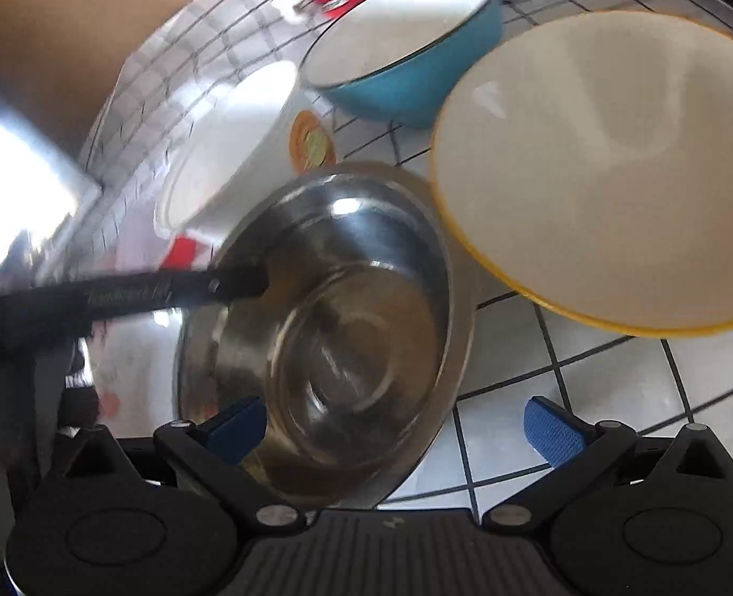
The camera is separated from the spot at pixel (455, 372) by 11.4 cm.
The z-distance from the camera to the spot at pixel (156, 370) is 31.2 cm.
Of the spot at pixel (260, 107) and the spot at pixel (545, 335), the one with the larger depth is the spot at pixel (260, 107).
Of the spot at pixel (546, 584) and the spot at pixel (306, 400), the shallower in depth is the spot at pixel (546, 584).
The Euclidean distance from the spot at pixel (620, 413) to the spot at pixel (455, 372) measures 7.5 cm.
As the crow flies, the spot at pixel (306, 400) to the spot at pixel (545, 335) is 12.1 cm.
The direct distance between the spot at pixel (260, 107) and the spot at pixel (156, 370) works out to 23.5 cm.
